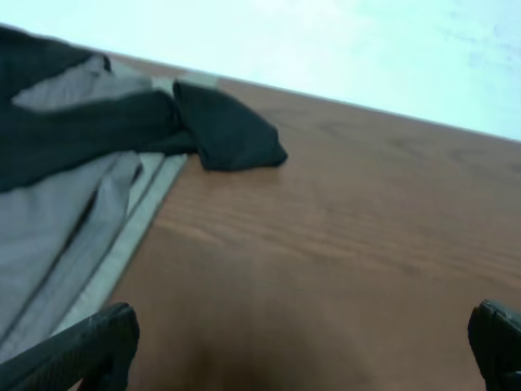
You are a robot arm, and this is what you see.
How far to the left or right of where the gripper is pointing is the dark garment at column 236, row 137, in centimeters? A rough figure will do. Left by 8 centimetres
How far to the left or right of where the gripper is pointing is the grey garment at column 12, row 238, in centimeters? A rough figure will do. Left by 20 centimetres
